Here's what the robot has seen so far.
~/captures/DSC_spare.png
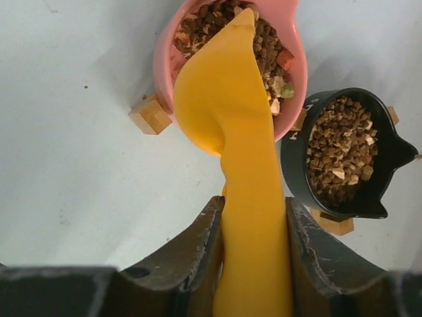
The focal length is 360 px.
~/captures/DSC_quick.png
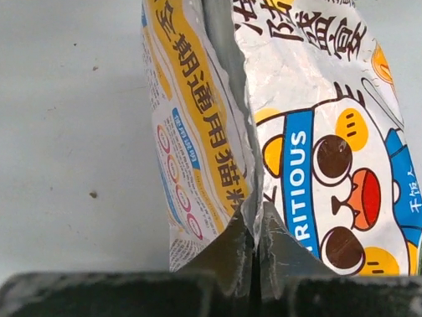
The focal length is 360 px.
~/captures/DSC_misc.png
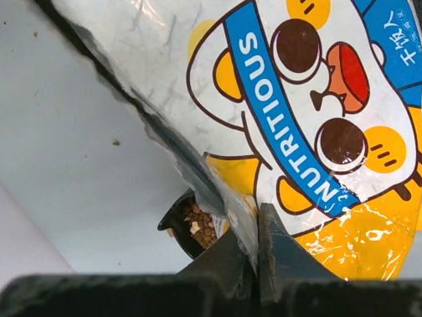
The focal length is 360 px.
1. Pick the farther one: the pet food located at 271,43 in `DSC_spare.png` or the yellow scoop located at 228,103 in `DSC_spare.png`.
The pet food.
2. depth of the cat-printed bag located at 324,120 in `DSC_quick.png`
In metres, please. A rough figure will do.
0.17 meters.
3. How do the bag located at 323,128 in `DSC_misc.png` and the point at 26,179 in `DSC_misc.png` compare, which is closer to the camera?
The bag located at 323,128 in `DSC_misc.png`.
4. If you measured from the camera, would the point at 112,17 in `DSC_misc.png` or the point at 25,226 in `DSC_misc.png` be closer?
The point at 112,17 in `DSC_misc.png`.
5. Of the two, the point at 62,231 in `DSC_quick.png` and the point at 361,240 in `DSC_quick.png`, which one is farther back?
The point at 62,231 in `DSC_quick.png`.
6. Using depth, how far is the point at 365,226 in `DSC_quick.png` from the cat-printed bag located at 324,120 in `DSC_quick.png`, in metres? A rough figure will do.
0.06 meters.
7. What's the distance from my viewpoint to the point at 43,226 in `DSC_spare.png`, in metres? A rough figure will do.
0.28 meters.
